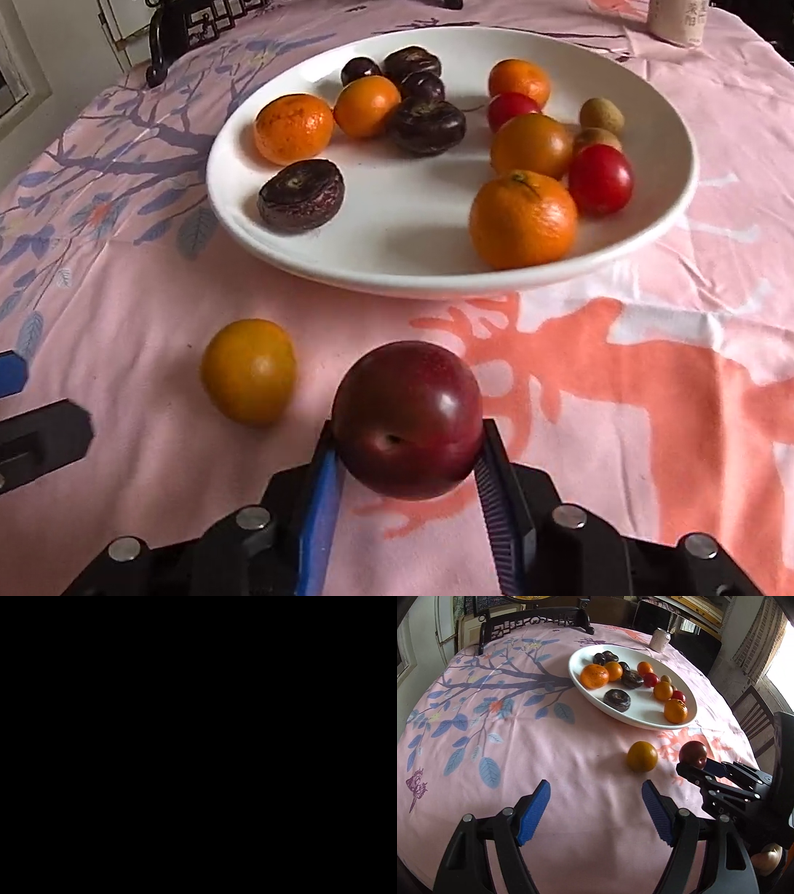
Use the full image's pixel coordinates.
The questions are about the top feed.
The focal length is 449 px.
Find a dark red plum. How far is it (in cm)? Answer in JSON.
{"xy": [408, 420], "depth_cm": 9.7}
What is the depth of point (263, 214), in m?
0.191
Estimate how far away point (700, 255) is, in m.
0.177
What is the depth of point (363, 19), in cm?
41.5
